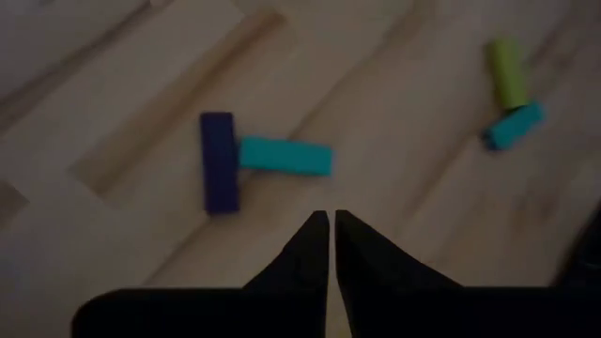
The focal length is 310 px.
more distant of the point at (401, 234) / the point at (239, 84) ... The point at (401, 234)
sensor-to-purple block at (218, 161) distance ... 22.4 centimetres
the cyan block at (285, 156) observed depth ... 24.0 centimetres
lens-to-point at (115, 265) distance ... 21.5 centimetres
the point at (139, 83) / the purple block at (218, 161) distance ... 8.3 centimetres
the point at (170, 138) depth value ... 22.9 centimetres
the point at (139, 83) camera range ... 22.3 centimetres
